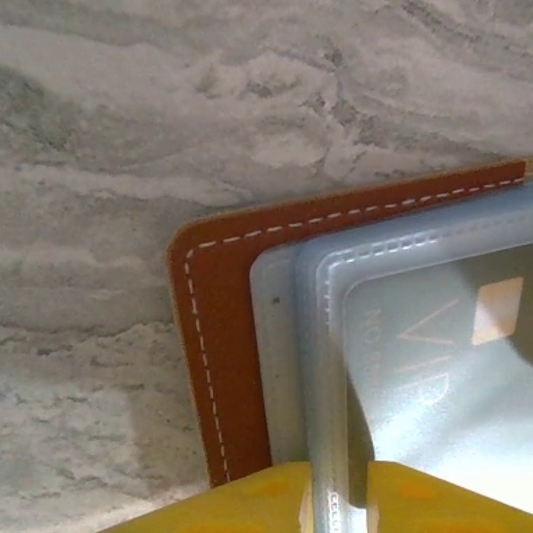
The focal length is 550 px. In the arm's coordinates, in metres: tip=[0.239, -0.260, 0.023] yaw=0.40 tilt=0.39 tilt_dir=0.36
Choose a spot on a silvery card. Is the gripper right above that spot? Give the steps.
Silvery card: pixel (464, 370)
Going straight down, the gripper lands at: (338, 491)
Offset right in the picture ≈ 0.022 m
Offset up in the picture ≈ 0.020 m
Picture right, in the arm's axes = (cos(yaw), sin(yaw)) = (cos(0.40), sin(0.40)) = (0.921, 0.389)
Picture up, in the arm's axes = (-sin(yaw), cos(yaw)) = (-0.389, 0.921)
Move = offset right × picture right + offset up × picture up = 0.022 × (0.921, 0.389) + 0.020 × (-0.389, 0.921) = (0.012, 0.027) m
New position = tip + move = (0.239, -0.260) + (0.012, 0.027) = (0.251, -0.233) m
Length of the move = √(0.012² + 0.027²) = 0.030 m
Lined up (within 0.02 m)? 0.030 ≥ 0.02, so no
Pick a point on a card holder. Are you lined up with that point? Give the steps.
Card holder: pixel (215, 343)
Going straight down, the gripper lands at: (338, 491)
Offset right in the picture ≈ -0.017 m
Offset up in the picture ≈ 0.032 m
Picture right, in the arm's axes = (cos(yaw), sin(yaw)) = (cos(0.40), sin(0.40)) = (0.921, 0.389)
Picture up, in the arm's axes = (-sin(yaw), cos(yaw)) = (-0.389, 0.921)
Move = offset right × picture right + offset up × picture up = -0.017 × (0.921, 0.389) + 0.032 × (-0.389, 0.921) = (-0.028, 0.023) m
New position = tip + move = (0.239, -0.260) + (-0.028, 0.023) = (0.211, -0.237) m
Length of the move = √((-0.028)² + 0.023²) = 0.036 m
Lined up (within 0.02 m)? 0.036 ≥ 0.02, so no
